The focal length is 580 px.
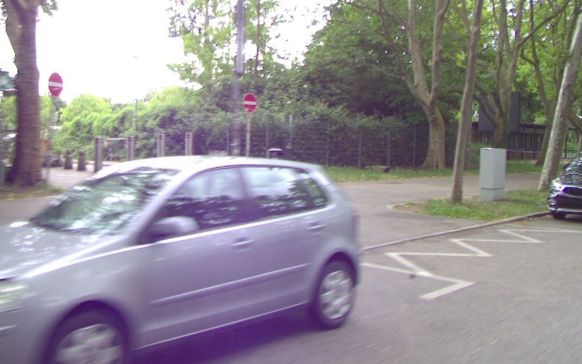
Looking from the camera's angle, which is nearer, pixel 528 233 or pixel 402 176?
pixel 528 233

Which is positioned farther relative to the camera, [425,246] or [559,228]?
[559,228]

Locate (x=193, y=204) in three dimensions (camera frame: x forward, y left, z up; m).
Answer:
(5.18, 0.87, -0.20)

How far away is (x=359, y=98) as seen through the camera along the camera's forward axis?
111ft

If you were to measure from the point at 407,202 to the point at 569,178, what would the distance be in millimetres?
3488

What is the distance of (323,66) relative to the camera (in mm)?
30598

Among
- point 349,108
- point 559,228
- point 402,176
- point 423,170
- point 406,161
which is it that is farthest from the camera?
point 406,161

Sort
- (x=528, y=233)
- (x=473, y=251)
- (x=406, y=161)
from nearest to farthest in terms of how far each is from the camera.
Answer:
(x=473, y=251) → (x=528, y=233) → (x=406, y=161)

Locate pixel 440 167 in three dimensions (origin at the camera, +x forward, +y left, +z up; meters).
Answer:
(28.93, -6.77, 0.69)

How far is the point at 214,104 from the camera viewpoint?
2770cm

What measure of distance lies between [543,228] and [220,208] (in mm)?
8782

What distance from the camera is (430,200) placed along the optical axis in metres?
16.0

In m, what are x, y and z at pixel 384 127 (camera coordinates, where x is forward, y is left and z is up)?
(29.36, -4.36, 2.56)

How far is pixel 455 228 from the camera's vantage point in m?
11.7

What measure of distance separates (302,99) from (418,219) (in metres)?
16.2

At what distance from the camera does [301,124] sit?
24662mm

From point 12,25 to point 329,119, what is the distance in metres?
15.0

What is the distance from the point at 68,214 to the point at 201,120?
22171mm

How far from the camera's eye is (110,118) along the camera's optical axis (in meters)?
31.3

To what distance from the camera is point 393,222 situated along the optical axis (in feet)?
38.5

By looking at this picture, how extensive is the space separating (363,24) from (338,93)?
11.6ft

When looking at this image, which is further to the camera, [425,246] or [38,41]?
[38,41]

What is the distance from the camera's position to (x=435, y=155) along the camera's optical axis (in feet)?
99.8
